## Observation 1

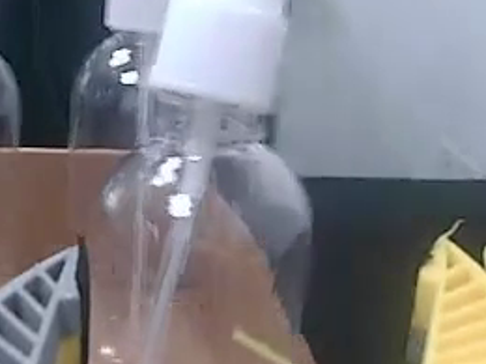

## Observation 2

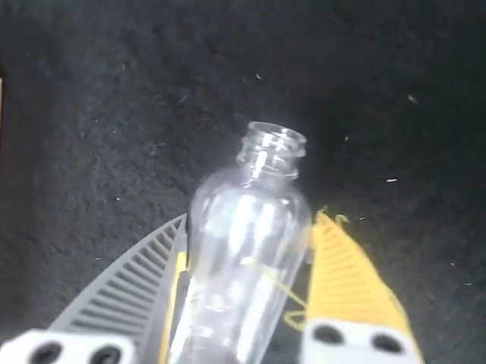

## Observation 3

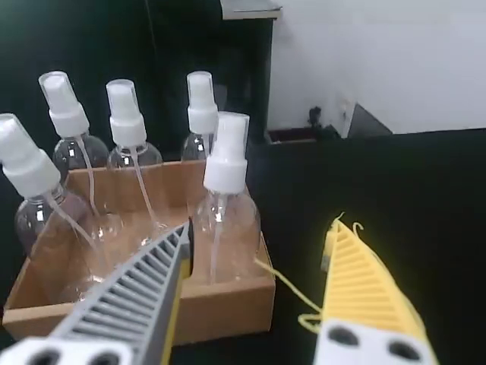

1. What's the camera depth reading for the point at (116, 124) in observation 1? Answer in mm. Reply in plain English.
The point at (116, 124) in observation 1 appears at a camera distance of 230 mm.
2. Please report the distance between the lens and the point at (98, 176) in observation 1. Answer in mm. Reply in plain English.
The distance from the camera to the point at (98, 176) in observation 1 is 237 mm.
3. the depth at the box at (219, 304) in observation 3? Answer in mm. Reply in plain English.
The z-distance from the camera to the box at (219, 304) in observation 3 is 215 mm.
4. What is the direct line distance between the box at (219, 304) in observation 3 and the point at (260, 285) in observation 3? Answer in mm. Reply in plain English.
From the box at (219, 304) in observation 3 to the point at (260, 285) in observation 3 it is 29 mm.
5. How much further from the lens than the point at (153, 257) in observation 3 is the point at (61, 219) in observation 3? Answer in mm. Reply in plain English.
Relative to the point at (153, 257) in observation 3, the point at (61, 219) in observation 3 is further back by 97 mm.
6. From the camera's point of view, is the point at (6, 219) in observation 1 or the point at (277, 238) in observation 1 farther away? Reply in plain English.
Of the point at (277, 238) in observation 1 and the point at (6, 219) in observation 1, the camera is farther from the point at (6, 219) in observation 1.
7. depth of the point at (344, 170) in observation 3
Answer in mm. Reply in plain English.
The point at (344, 170) in observation 3 lies at roughly 419 mm from the camera.
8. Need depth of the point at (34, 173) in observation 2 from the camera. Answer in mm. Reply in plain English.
The camera is separated from the point at (34, 173) in observation 2 by 169 mm.
